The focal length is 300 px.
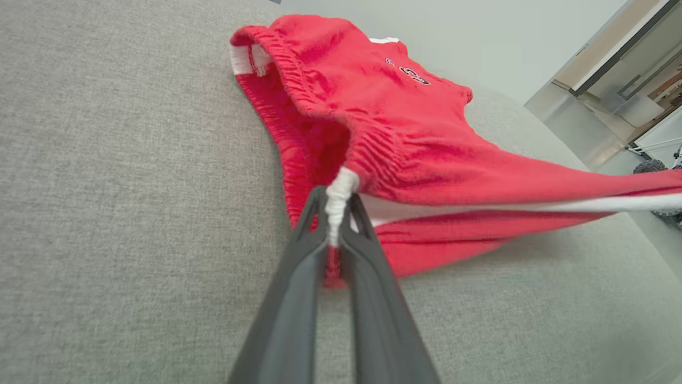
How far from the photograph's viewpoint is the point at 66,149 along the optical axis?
0.412 feet

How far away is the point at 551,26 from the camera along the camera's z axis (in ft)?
2.843

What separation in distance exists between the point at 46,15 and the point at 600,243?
525 millimetres

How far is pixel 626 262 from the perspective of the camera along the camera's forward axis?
345mm

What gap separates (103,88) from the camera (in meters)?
0.151

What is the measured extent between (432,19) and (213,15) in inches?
26.42

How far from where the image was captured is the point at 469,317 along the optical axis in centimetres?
18.6

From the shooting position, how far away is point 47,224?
108 millimetres

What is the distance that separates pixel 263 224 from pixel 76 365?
87 millimetres

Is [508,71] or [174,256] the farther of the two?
[508,71]

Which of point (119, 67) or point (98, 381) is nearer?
point (98, 381)

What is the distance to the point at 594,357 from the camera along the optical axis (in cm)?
22.5

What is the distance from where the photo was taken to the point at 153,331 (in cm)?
10.9

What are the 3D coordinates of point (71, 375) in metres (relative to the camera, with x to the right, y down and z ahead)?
(-0.089, 0.061, 0.092)

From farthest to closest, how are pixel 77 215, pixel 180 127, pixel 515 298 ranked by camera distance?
pixel 515 298 → pixel 180 127 → pixel 77 215

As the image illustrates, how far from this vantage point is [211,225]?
0.139 metres

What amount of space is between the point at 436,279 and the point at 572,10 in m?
1.060

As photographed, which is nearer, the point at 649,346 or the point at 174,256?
the point at 174,256

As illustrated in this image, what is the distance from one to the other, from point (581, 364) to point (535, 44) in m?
0.986

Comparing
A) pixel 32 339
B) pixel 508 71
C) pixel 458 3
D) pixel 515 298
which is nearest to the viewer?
pixel 32 339

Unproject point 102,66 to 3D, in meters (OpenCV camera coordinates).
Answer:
(-0.137, -0.072, 0.159)

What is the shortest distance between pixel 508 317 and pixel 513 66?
986 millimetres

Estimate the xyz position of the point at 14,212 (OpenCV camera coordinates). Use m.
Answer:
(-0.126, 0.008, 0.104)
